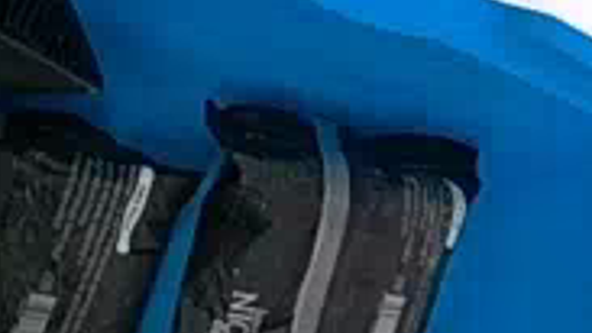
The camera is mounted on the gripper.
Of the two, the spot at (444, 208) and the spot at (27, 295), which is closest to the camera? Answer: spot at (27, 295)
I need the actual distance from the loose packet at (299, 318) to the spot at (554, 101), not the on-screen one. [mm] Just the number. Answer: 90
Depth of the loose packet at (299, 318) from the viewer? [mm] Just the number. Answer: 196
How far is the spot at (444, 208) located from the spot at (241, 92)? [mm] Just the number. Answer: 67
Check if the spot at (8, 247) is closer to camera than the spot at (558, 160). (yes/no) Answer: Yes
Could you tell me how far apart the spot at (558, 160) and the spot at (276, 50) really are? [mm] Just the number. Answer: 90
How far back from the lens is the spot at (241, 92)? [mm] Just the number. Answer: 205
